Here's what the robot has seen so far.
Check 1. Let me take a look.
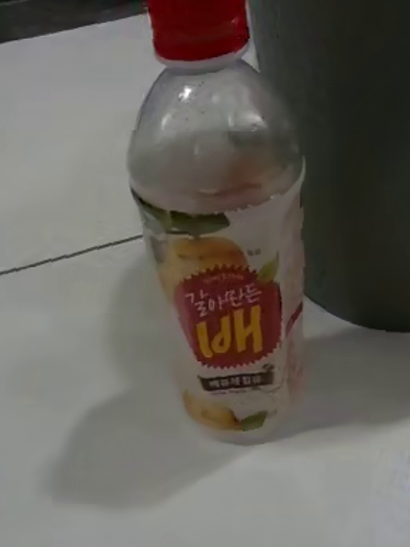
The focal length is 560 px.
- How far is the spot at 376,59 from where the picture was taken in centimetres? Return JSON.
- {"value_cm": 23.2}
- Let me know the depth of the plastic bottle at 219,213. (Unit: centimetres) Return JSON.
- {"value_cm": 20.2}
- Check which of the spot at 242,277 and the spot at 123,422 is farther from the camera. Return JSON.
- {"value": "spot at 123,422"}
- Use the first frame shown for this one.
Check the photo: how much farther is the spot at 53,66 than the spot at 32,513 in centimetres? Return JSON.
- {"value_cm": 50.4}
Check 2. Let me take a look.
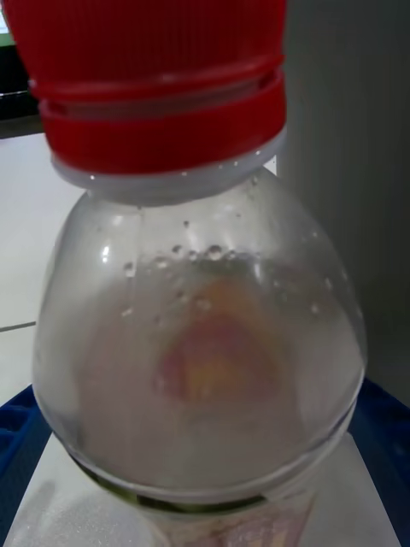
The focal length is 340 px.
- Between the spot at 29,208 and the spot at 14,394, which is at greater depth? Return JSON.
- {"value": "spot at 29,208"}
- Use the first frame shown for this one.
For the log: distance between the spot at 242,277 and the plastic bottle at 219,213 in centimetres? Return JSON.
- {"value_cm": 3.1}
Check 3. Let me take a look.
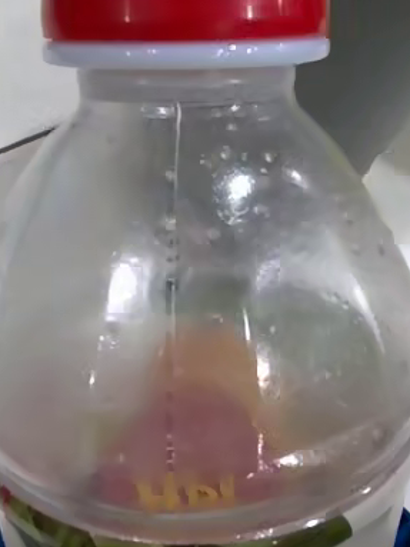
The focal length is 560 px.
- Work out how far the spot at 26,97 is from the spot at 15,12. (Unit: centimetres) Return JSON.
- {"value_cm": 9.4}
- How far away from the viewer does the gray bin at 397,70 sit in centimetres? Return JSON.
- {"value_cm": 23.0}
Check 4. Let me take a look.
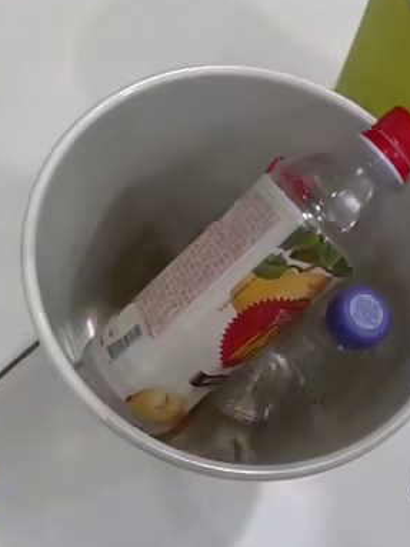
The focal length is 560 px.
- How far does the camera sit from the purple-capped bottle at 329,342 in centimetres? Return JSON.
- {"value_cm": 29.2}
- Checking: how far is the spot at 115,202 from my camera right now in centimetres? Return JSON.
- {"value_cm": 33.9}
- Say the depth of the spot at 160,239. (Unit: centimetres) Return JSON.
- {"value_cm": 40.2}
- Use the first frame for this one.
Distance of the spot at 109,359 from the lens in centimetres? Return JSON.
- {"value_cm": 34.6}
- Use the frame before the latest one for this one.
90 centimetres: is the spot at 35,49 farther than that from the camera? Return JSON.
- {"value": false}
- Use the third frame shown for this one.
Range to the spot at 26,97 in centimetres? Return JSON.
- {"value_cm": 43.2}
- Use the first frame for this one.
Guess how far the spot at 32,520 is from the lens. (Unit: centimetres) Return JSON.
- {"value_cm": 26.7}
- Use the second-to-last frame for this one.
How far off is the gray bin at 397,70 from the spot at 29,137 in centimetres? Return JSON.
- {"value_cm": 27.5}
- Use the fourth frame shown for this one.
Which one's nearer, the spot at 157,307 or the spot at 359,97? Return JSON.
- {"value": "spot at 157,307"}
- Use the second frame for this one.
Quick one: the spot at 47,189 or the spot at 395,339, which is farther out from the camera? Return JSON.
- {"value": "spot at 47,189"}
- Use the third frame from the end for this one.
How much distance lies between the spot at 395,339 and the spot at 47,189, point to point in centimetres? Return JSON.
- {"value_cm": 51.0}
